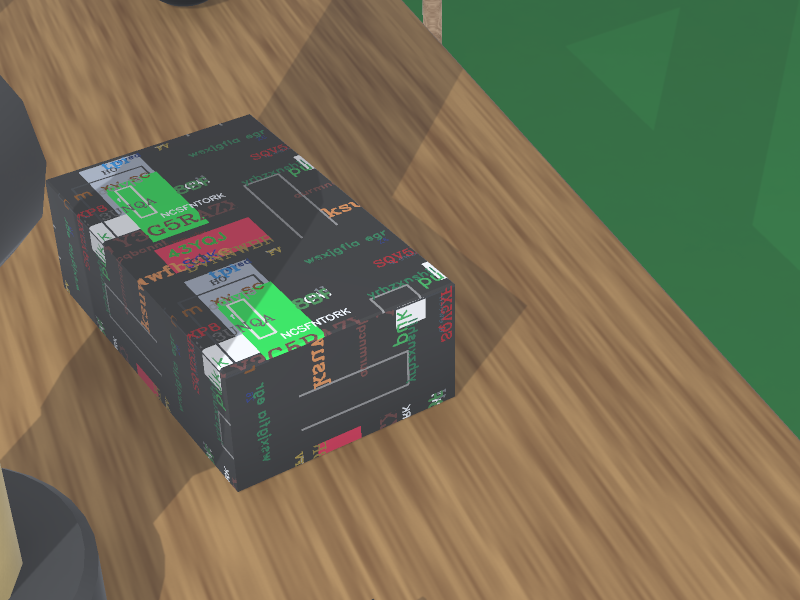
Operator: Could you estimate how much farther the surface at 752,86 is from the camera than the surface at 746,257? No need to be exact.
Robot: About 0.35 m
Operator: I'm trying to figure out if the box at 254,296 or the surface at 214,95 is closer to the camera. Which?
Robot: The box at 254,296
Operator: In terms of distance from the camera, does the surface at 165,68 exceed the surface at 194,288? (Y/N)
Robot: Y
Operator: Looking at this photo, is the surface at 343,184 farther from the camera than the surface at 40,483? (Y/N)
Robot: Y
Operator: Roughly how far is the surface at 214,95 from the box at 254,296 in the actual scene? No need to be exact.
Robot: About 0.27 m
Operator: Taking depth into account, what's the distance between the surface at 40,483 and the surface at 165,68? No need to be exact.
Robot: About 0.38 m
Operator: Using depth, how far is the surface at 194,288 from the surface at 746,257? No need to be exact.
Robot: About 1.40 m
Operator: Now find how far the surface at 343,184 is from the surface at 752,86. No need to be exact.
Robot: About 1.60 m
